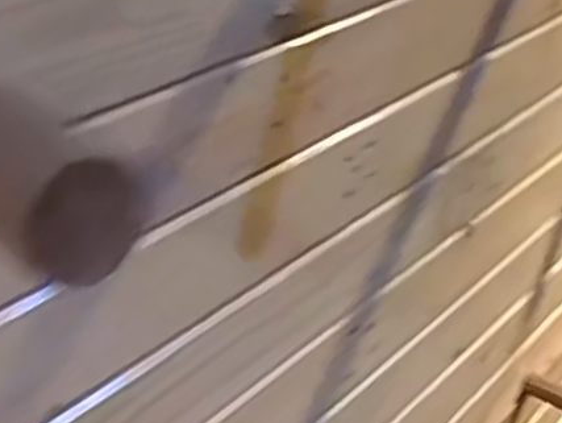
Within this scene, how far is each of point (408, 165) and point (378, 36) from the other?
10.2 cm

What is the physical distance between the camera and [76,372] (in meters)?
0.463

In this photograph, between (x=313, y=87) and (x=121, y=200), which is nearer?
(x=121, y=200)

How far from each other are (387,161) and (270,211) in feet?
0.323

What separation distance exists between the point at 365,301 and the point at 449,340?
0.580 ft

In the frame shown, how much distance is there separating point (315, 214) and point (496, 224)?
0.269m

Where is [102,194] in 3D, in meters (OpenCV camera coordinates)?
(-0.031, -0.003, 0.156)

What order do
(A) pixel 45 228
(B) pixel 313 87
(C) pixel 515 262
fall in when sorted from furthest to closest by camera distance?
1. (C) pixel 515 262
2. (B) pixel 313 87
3. (A) pixel 45 228

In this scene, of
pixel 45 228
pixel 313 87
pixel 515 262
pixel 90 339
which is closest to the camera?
pixel 45 228

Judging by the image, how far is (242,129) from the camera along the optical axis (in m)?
0.487

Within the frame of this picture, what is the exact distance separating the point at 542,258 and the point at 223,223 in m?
0.469

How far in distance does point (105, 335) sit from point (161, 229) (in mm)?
61

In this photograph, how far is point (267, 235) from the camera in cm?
52.8

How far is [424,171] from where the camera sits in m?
0.618

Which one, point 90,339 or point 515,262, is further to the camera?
point 515,262

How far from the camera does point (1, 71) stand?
1.194ft

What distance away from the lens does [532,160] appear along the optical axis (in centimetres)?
77.1

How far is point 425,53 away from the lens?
0.582 metres

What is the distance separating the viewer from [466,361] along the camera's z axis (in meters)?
0.810

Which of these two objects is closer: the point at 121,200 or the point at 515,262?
the point at 121,200

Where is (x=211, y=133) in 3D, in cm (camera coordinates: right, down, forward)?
(-3.7, -4.2, 46.8)

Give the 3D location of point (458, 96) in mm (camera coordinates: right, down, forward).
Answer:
(132, -85, 626)

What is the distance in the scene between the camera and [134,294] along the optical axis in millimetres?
477
